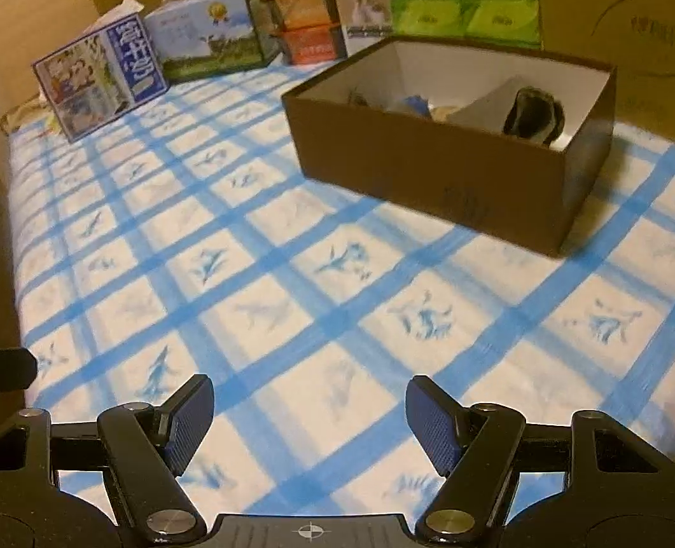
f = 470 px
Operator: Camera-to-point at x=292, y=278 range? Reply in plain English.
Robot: 479mm or so.
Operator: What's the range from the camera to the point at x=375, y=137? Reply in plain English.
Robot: Its depth is about 485mm.
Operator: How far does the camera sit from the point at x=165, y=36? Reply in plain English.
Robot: That's 1000mm.
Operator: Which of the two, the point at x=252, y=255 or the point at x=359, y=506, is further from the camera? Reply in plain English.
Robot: The farther one is the point at x=252, y=255.
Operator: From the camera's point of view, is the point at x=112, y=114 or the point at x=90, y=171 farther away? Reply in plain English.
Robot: The point at x=112, y=114 is the farther one.
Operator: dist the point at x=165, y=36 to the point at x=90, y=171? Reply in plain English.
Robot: Estimated: 432mm.
